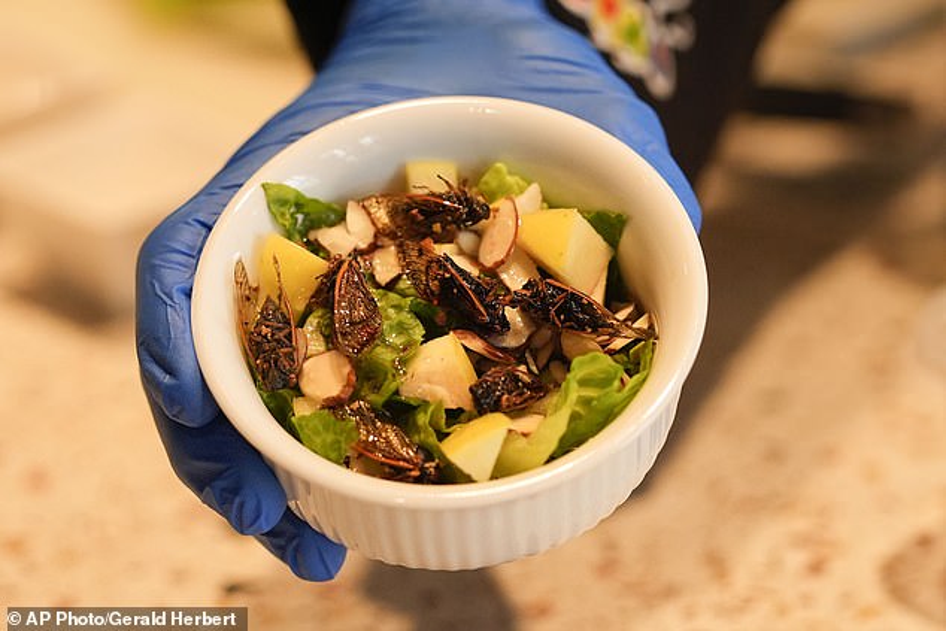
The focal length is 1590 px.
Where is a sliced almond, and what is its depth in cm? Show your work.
Location: (499, 234)
Opposite edges: (488, 269), (511, 197)
Size in pixels = √((511 - 488)² + (269 - 197)²) = 76 px
True size ≈ 1.6 cm
Distance from the camera = focal length × true size / size in pixels = 1590 × 1.6 / 76 = 33.5 cm
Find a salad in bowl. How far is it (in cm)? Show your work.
Location: (440, 324)
Opposite edges: (237, 315), (655, 336)
Size in pixels = √((655 - 237)² + (336 - 315)²) = 419 px
True size ≈ 8.7 cm
Distance from the camera = focal length × true size / size in pixels = 1590 × 8.7 / 419 = 33.0 cm
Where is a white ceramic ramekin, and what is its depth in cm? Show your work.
Location: (502, 500)
Opposite edges: (394, 563), (537, 106)
Size in pixels = √((537 - 394)² + (563 - 106)²) = 479 px
True size ≈ 9.7 cm
Distance from the camera = focal length × true size / size in pixels = 1590 × 9.7 / 479 = 32.2 cm
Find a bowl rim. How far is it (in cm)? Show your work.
Location: (451, 494)
Opposite edges: (209, 387), (706, 302)
Size in pixels = √((706 - 209)² + (387 - 302)²) = 504 px
True size ≈ 9.6 cm
Distance from the camera = focal length × true size / size in pixels = 1590 × 9.6 / 504 = 30.3 cm
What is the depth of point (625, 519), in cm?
45.2
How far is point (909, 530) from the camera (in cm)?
44.5
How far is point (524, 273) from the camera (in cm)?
34.3
